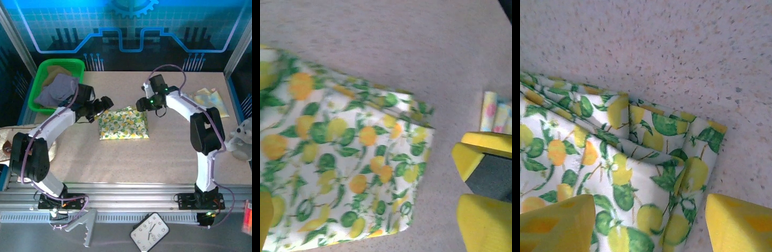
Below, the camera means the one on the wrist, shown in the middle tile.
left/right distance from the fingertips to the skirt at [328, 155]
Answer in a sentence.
For the fingers to line up with the skirt at [328, 155], the hand should shift 34 mm to the left.
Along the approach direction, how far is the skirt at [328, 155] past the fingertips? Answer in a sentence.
The approach-axis offset between the TCP and the skirt at [328, 155] is 101 mm.
